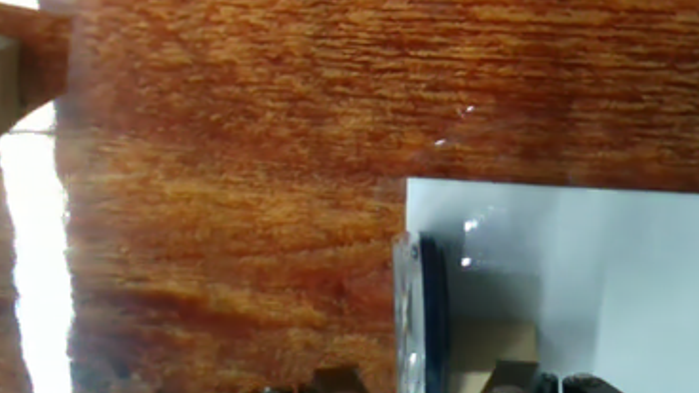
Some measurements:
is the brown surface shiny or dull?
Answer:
It's shiny, with bright light reflecting off it.
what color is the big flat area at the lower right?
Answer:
pale bluish white
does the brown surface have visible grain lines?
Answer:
yes, streaky wood-like grain
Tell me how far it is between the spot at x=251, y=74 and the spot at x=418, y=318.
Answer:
0.095 meters
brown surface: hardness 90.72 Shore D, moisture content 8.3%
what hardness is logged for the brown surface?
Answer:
90.72 Shore D
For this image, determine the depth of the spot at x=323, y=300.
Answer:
0.316 meters
